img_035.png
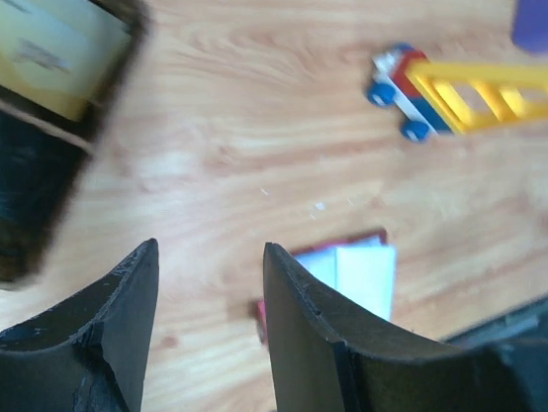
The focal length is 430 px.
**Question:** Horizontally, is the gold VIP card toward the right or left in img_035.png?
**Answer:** left

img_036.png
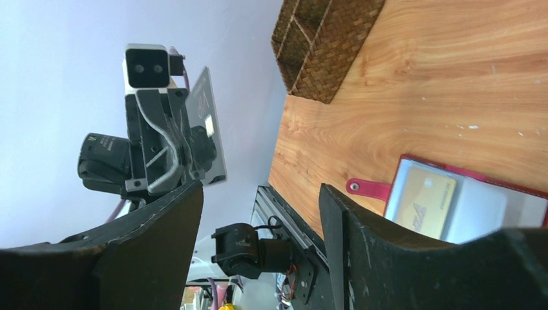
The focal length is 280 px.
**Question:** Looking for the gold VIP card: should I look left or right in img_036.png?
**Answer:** right

